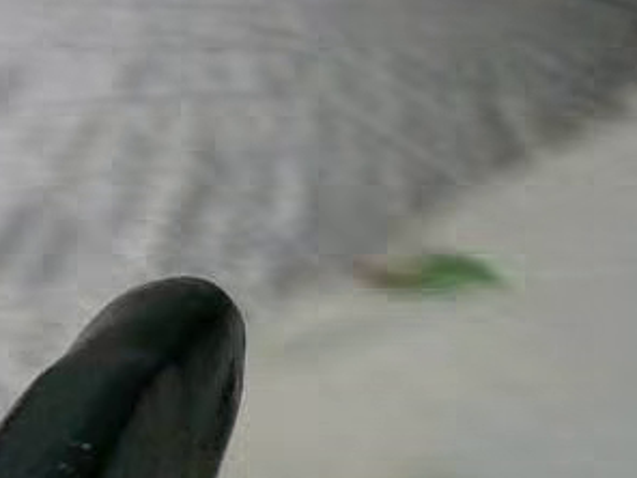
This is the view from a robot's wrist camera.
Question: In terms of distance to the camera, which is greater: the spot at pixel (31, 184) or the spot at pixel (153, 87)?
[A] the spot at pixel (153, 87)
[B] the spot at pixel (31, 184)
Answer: [A]

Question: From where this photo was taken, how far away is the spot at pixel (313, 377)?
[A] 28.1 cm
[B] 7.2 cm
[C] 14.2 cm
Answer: [A]

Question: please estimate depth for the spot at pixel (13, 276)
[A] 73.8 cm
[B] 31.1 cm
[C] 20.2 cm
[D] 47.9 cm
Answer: [D]

